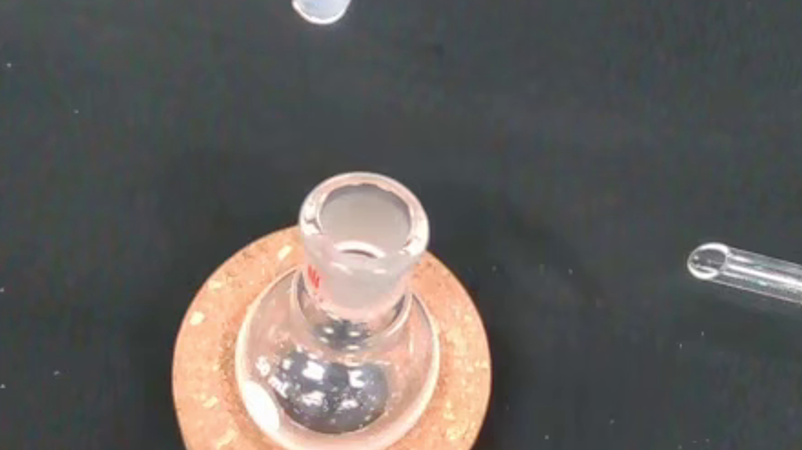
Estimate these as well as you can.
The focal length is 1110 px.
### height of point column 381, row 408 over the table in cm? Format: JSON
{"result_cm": 2.8}

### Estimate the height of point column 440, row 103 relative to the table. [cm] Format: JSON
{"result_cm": 0.0}

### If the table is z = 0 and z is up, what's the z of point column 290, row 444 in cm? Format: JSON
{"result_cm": 2.4}

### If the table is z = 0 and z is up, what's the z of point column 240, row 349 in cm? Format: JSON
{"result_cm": 3.0}

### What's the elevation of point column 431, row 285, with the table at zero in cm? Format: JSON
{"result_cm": 2.6}

